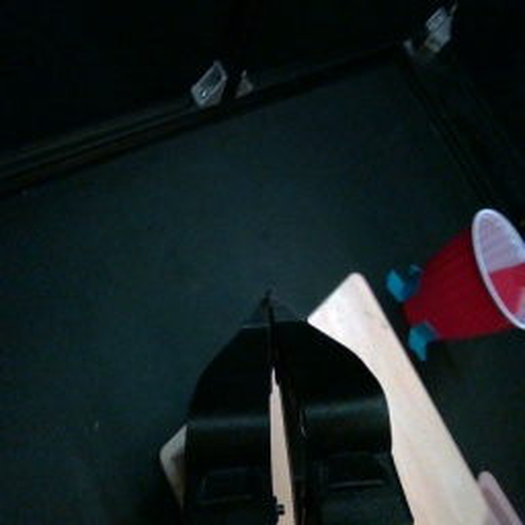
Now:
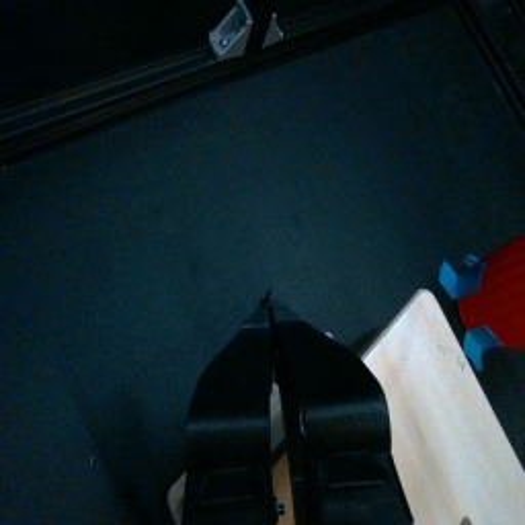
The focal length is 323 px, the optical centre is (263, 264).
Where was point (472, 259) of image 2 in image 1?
[415, 268]
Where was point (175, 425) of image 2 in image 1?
[164, 400]
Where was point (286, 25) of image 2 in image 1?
[254, 80]
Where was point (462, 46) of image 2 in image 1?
[404, 96]
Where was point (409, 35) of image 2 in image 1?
[359, 87]
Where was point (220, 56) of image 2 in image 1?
[200, 105]
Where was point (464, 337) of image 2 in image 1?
[409, 332]
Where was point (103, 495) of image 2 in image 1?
[105, 456]
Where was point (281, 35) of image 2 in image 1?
[251, 88]
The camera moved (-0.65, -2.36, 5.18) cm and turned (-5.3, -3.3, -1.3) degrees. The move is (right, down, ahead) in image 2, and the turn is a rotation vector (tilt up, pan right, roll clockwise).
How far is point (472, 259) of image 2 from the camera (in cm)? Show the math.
In image 1: (415, 268)
Lens distortion: small
Corrected for the turn = (415, 268) rotated by (5.3, 3.3, 1.3) degrees = (439, 242)
Parallax in x = 439 - 472 = -33 px
Pixels from centre = 439 - 263 = 176 px
Depth = (focal length * move right - pixels from centre * move ahead) / parallax = (323 * (-0.65) - 176 * 5.18) / (-33) = (-209.95 - 911.68) / (-33) = -1121.63 / (-33) = 34.0 cm
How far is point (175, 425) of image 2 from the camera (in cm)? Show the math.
In image 1: (164, 400)
Lens distortion: small, but non-square pixels can throw off triangulation
Depth ≈ 20.5 cm
